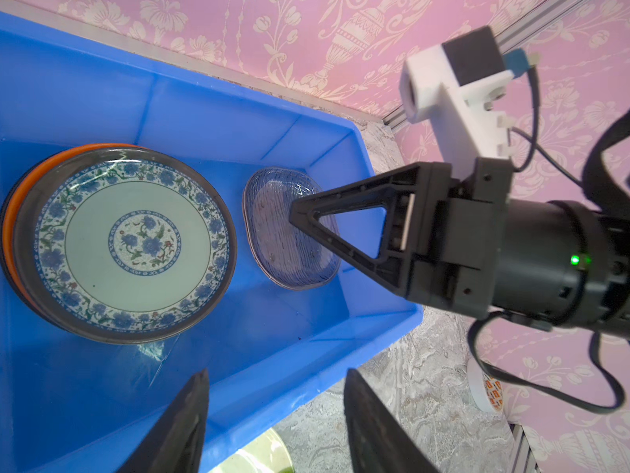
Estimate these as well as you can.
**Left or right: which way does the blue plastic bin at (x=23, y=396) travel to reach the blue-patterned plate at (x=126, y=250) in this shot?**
right

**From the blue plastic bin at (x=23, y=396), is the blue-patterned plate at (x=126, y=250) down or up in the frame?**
up

